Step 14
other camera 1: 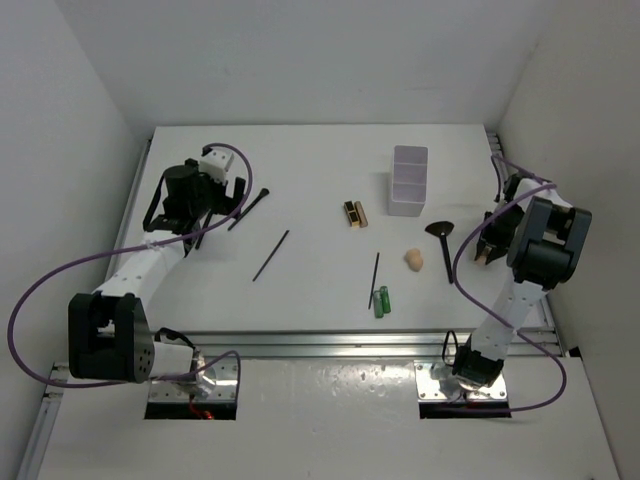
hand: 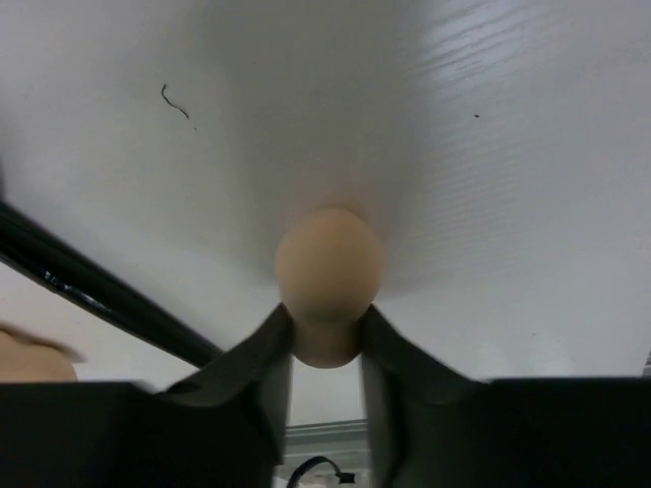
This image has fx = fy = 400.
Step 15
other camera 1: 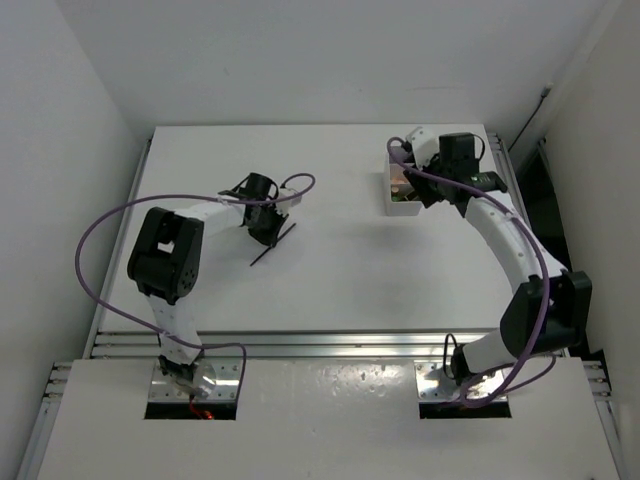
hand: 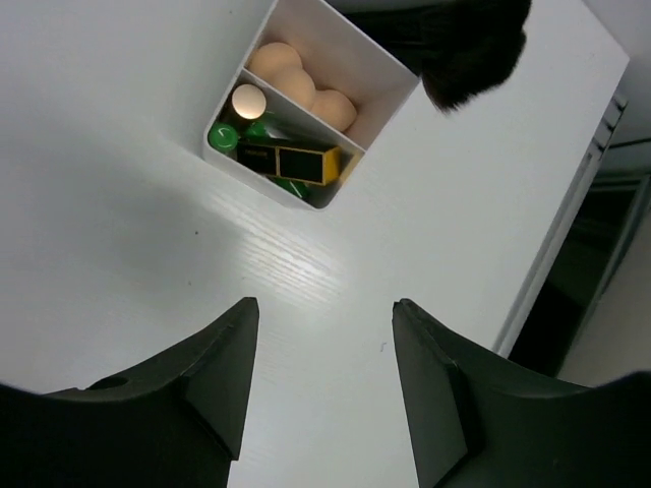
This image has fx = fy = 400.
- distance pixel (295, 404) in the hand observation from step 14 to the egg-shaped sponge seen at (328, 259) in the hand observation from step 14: 20 cm
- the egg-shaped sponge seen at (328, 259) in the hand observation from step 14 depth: 11 cm
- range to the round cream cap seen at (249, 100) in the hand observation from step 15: 24 cm
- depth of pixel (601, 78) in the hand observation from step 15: 45 cm
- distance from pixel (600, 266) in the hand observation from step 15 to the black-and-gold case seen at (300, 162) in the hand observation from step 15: 55 cm
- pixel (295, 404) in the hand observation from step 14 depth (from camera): 28 cm
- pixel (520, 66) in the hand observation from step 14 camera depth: 9 cm
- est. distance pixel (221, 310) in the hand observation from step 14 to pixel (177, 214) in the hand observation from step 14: 6 cm
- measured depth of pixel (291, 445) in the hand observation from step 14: 36 cm
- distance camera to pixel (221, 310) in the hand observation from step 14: 18 cm
